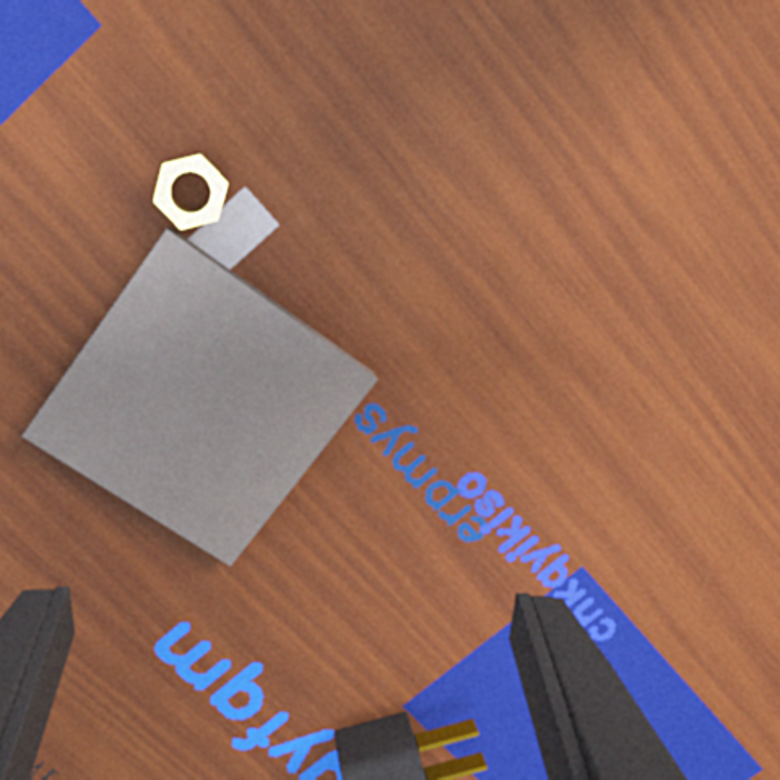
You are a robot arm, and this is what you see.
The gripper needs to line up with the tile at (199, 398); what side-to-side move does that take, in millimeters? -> left 26mm
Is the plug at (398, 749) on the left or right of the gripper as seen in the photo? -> right
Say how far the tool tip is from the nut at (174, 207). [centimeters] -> around 12.3cm
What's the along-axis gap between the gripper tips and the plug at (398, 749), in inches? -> around 3.3in
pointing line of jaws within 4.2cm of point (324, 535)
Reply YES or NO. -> NO
